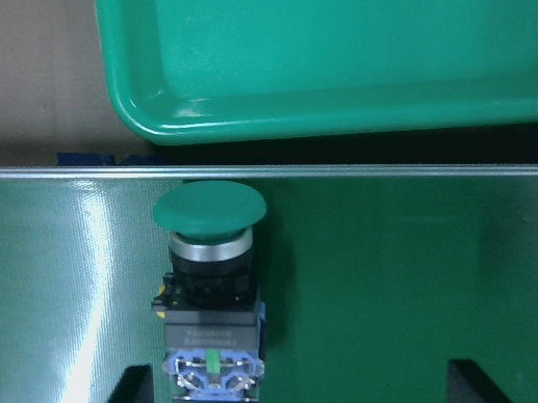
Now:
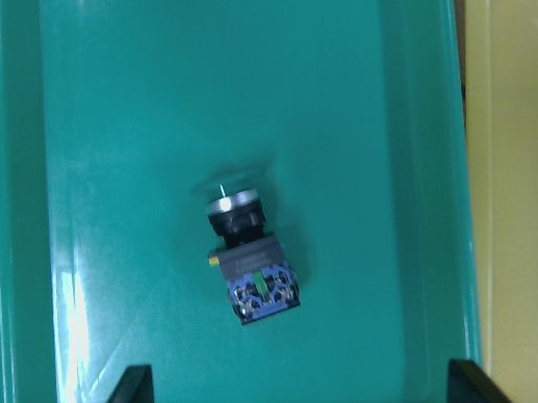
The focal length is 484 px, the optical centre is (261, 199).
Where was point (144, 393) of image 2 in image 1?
on the gripper
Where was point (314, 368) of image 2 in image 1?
[454, 28]
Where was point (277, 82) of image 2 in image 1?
out of view
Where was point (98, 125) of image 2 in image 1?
out of view
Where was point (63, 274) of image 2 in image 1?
out of view
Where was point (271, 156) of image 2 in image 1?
out of view
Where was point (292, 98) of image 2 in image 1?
out of view
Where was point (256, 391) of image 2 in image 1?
[383, 55]
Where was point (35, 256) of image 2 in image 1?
out of view
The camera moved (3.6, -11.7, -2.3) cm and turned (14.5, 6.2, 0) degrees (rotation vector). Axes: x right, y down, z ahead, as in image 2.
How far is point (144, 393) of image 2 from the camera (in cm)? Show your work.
Match in image 1: it moves with the camera, so can't triangulate
Estimated depth ≈ 13.5 cm
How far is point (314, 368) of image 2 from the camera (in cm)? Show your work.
Match in image 1: (454, 28)
Lens distortion: small
Corrected for the turn = (454, 28) rotated by (-14.5, -6.2, 0) degrees = (387, 161)
Shift in y = 161 - 368 = -207 px
Pixels from centre = 161 - 199 = -38 px
Depth = (focal length · move down - pixels from centre · move ahead) / shift = (484 · (-11.7) - (-38) · (-2.3)) / (-207) = (-5662.8 - 87.4) / (-207) = -5750.2 / (-207) = 27.8 cm
